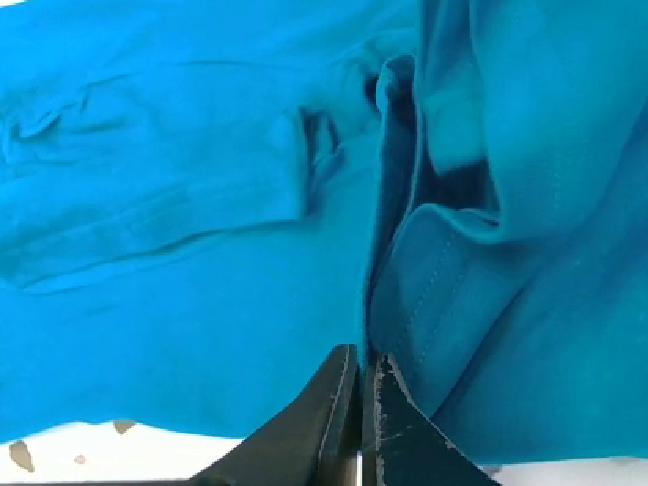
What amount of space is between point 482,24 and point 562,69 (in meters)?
0.02

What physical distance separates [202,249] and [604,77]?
174 millimetres

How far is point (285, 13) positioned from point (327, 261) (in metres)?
0.11

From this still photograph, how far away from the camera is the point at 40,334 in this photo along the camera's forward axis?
0.999ft

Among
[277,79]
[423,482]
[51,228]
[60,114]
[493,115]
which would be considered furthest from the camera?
[60,114]

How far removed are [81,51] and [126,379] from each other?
16.4 cm

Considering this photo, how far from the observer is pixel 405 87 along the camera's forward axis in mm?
186

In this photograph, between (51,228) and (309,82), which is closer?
(309,82)

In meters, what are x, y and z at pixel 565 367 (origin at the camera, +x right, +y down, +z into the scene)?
(0.068, 0.035, 0.165)

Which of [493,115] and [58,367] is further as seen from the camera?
[58,367]

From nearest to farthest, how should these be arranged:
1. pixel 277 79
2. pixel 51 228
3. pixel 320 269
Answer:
1. pixel 320 269
2. pixel 277 79
3. pixel 51 228

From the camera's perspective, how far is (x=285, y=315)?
24.3 centimetres

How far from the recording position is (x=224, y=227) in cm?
24.8

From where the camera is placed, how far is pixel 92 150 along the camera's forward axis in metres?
0.31

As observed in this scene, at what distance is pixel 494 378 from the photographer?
0.17 m

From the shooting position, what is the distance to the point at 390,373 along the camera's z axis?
4.82 inches

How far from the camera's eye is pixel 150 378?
26.9 cm

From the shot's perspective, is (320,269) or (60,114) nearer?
(320,269)

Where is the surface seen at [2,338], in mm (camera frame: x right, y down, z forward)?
(-156, 47, 317)

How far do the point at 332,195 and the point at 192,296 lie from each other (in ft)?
0.25

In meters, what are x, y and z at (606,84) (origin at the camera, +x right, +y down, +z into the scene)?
(0.066, -0.037, 0.137)

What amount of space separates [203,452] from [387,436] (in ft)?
0.62

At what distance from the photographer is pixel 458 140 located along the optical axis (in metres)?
0.15
